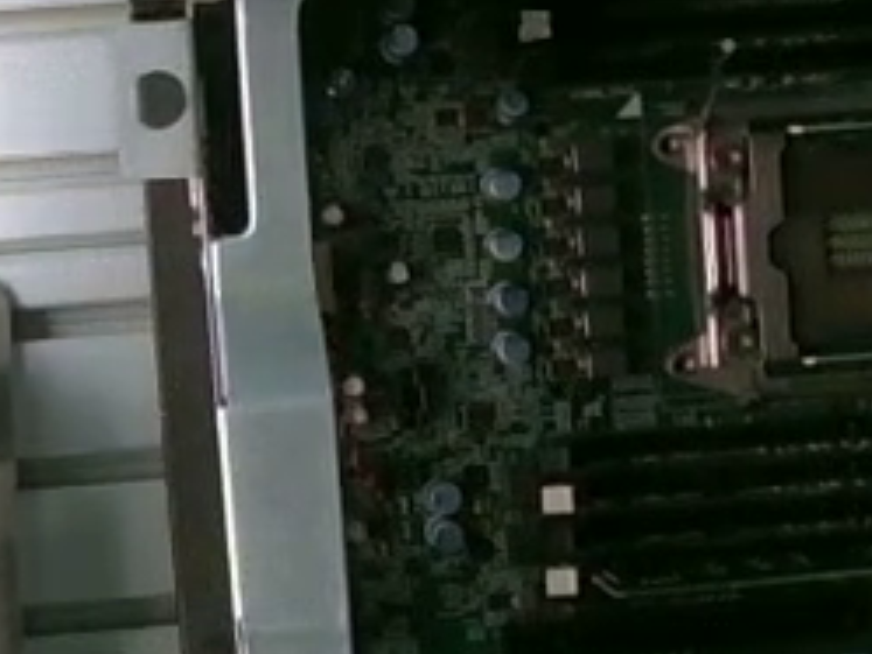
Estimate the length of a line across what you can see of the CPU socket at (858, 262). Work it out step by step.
True size ≈ 7.5 cm
Opposite edges: (848, 93), (867, 390)
Apparent size = √((867 − 848)² + (390 − 93)²) = 298 px
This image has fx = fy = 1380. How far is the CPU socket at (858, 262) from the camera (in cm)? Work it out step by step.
Depth = focal length × true size ÷ apparent size = 1380 × 7.5 ÷ 298 = 34.7 cm
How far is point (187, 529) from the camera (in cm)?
35.2
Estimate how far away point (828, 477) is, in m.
0.35
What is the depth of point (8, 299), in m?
0.37
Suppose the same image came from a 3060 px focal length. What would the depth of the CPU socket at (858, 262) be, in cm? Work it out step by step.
Depth = focal length × true size ÷ apparent size = 3060 × 7.5 ÷ 298 = 77.0 cm
